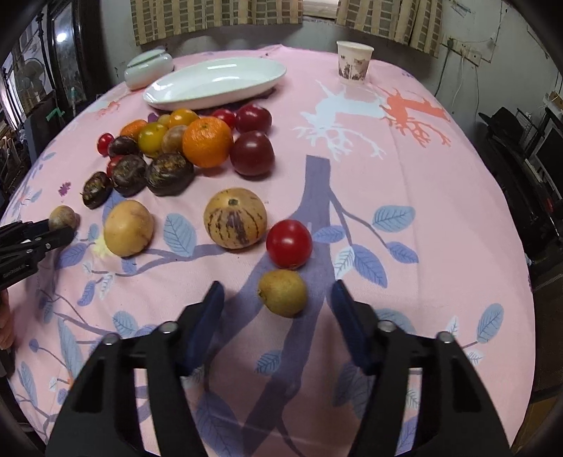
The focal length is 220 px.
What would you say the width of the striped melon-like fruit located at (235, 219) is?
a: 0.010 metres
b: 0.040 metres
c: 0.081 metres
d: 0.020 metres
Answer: b: 0.040 metres
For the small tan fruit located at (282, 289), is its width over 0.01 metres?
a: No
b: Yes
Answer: b: Yes
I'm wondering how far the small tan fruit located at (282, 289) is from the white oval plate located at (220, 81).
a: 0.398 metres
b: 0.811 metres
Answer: a: 0.398 metres
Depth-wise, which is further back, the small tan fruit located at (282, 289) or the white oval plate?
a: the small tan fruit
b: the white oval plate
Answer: b: the white oval plate
